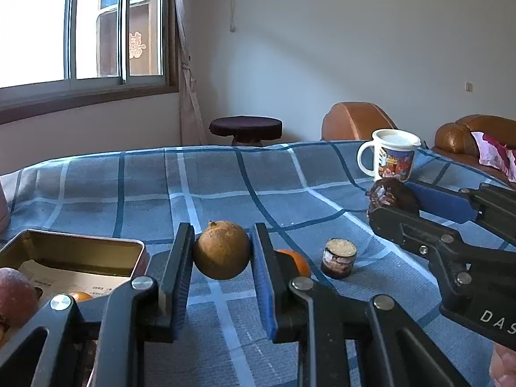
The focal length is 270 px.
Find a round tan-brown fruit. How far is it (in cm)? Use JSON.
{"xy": [221, 256], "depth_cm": 10.1}
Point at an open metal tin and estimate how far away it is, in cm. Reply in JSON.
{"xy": [83, 247], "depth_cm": 23.6}
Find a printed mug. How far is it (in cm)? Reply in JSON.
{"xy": [391, 154], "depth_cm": 41.0}
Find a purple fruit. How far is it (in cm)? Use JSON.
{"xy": [9, 296], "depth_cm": 14.6}
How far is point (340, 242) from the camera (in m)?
0.249
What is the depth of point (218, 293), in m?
0.227
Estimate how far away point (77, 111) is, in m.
1.340
